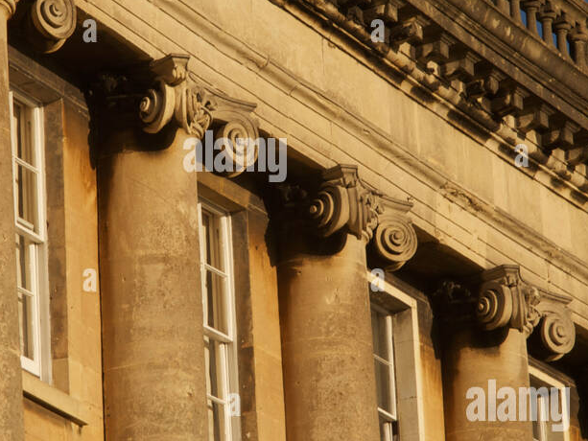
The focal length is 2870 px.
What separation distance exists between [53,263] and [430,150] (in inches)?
234

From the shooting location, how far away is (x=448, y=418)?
27.8m

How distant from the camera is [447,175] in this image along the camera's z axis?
2778 centimetres

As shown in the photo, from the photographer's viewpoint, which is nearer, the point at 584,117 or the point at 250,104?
the point at 250,104

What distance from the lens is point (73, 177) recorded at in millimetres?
23357

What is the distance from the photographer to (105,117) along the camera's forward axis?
23.7m

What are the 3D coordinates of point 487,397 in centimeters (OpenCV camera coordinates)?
(186, 170, 2770)

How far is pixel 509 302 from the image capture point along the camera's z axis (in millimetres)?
27820

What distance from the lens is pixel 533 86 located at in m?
28.7

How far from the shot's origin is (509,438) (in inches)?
1087

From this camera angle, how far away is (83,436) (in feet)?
73.8

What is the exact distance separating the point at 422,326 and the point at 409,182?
4.93 feet

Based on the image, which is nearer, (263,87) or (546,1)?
(263,87)

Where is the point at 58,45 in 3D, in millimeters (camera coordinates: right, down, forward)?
(-1858, -1384, 22692)

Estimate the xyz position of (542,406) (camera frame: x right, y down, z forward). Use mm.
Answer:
(2544, 1901, 29509)

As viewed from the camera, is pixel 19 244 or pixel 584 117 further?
pixel 584 117

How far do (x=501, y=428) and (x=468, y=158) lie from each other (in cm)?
272

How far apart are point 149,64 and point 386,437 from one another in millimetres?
5218

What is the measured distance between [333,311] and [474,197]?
120 inches

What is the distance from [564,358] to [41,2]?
9402 millimetres

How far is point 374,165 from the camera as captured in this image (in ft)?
87.9
